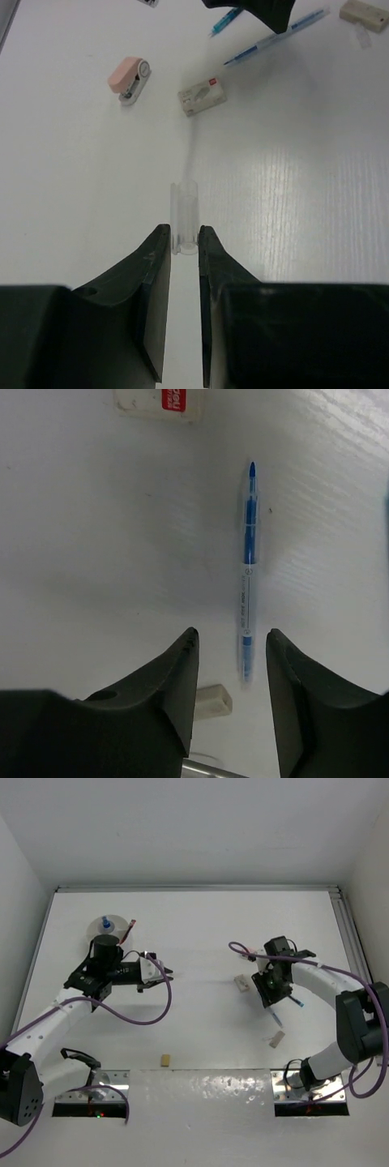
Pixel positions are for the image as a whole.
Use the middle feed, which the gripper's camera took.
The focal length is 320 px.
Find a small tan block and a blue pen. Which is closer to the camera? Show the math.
Small tan block: at (213, 702), depth ≈ 21.9 cm
Blue pen: at (248, 567), depth ≈ 15.7 cm
Depths: 15.7 < 21.9
Closer to the camera: blue pen
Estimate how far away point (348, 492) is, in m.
0.138
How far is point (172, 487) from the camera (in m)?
0.141
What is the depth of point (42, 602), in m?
0.183
